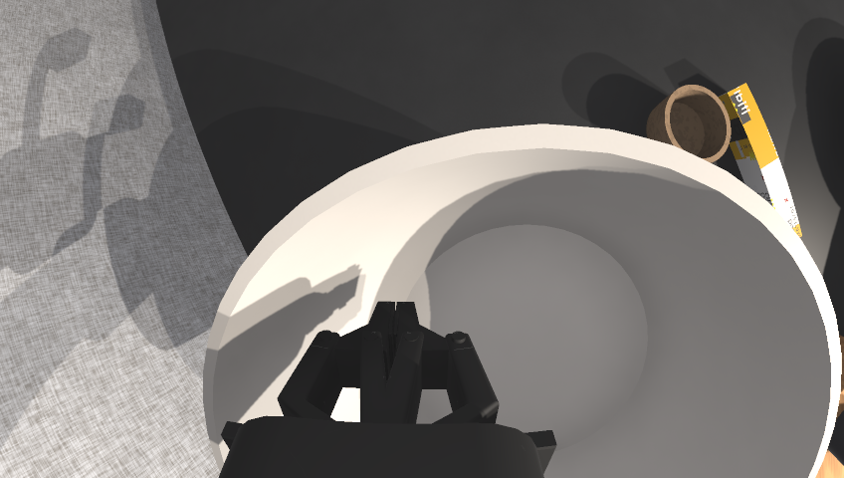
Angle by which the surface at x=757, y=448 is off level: 86°
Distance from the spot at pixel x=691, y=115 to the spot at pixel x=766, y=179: 0.058 meters
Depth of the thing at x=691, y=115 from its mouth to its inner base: 0.025 meters
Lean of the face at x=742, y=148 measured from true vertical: 0°
